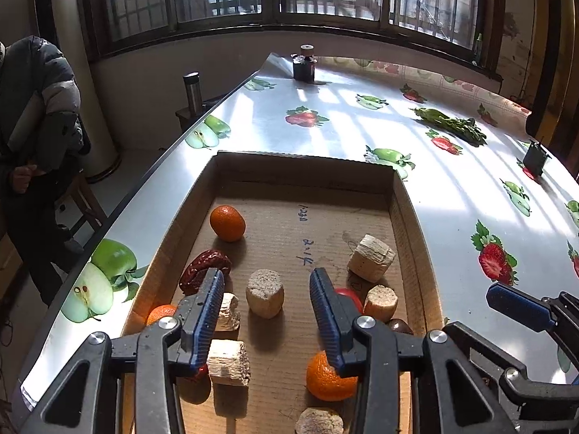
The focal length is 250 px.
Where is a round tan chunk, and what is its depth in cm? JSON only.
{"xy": [265, 293], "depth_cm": 15.5}
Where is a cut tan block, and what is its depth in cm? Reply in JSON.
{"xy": [228, 315], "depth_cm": 15.1}
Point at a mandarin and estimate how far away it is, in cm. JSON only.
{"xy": [228, 222], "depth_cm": 20.8}
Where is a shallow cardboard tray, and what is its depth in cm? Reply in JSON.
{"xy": [402, 211], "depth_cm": 21.6}
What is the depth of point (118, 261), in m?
0.198
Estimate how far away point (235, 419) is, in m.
0.118
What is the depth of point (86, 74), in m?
1.196
